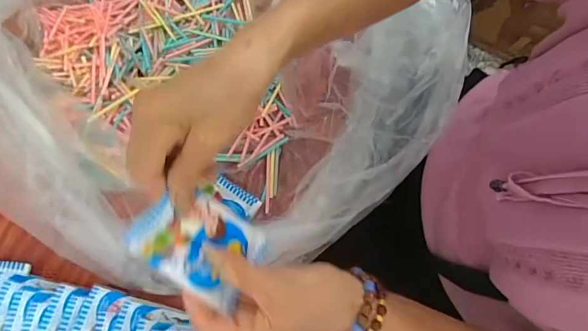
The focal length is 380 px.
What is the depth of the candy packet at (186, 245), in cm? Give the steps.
Endpoints: (130, 224), (237, 302)
Physical size ~ 9.7 cm
Size in pixels = sqrt((237 - 130)**2 + (302 - 224)**2) = 132 px
Distance from the camera = focal length * physical size / size in pixels = 380 * 9.7 / 132 = 27.9 cm
